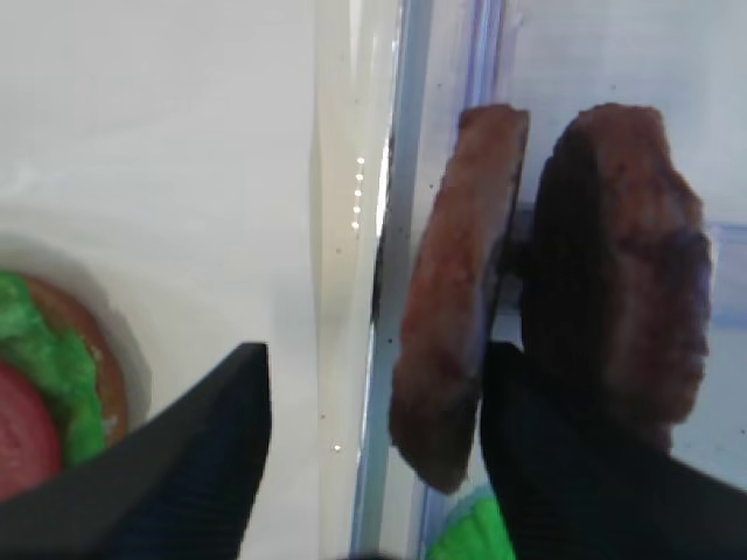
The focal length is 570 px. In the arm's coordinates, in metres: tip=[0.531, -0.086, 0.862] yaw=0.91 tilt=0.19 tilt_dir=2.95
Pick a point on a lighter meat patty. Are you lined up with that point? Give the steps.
Lighter meat patty: at (449, 351)
Spot straight below the gripper: (393, 289)
Offset right in the image ≈ 0.015 m
Offset up in the image ≈ 0.014 m (measured parallel to the ground, though from here the point appears below the landing spot)
Image right, in the arm's axes = (cos(yaw), sin(yaw)) = (cos(0.91), sin(0.91)) = (0.614, 0.790)
Image up, in the arm's axes = (-sin(yaw), cos(yaw)) = (-0.790, 0.614)
Move = offset right · image right + offset up · image up = 0.015 · (0.614, 0.790) + 0.014 · (-0.790, 0.614) = (-0.002, 0.020) m
Goal = tip + move = (0.531, -0.086) + (-0.002, 0.020) = (0.529, -0.066) m
Distance to move = √((-0.002)² + 0.020²) = 0.02010 m
Lined up (within 0.02 m)? 0.02010 ≥ 0.02, so no
